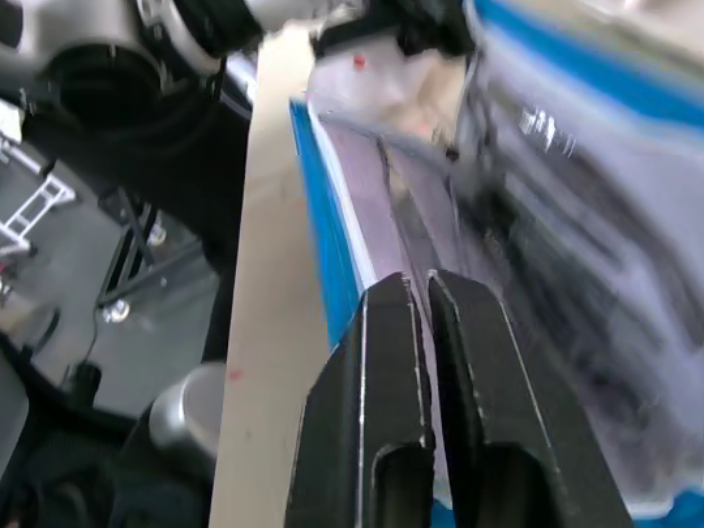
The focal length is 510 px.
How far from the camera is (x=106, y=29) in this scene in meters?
0.30

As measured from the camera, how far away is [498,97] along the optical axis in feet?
0.57

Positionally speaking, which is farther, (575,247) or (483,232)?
(483,232)

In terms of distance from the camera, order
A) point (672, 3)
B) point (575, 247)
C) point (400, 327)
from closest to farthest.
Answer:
1. point (400, 327)
2. point (575, 247)
3. point (672, 3)

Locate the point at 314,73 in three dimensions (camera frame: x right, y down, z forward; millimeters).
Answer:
(-21, -110, 295)

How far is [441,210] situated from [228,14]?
0.20m

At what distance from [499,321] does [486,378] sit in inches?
0.47

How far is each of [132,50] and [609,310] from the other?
0.984ft

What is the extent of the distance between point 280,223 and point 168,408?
0.21 metres

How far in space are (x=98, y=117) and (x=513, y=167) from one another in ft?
0.92

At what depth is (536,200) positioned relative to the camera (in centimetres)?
16.6

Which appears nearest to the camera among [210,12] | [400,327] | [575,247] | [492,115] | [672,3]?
[400,327]

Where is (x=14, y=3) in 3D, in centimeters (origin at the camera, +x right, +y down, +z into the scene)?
(-18.9, -14.7, 29.0)

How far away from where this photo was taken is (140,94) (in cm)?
33.3

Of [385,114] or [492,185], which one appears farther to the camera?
[385,114]

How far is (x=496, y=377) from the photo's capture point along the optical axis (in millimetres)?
62

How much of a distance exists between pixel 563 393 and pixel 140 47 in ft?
1.07

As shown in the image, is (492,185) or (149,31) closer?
(492,185)

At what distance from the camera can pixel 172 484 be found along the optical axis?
36.7cm

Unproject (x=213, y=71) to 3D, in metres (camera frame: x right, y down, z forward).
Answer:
(-0.092, -0.128, 0.340)

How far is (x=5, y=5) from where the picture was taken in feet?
0.93

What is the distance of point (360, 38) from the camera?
0.24 meters

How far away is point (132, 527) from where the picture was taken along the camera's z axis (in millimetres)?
324
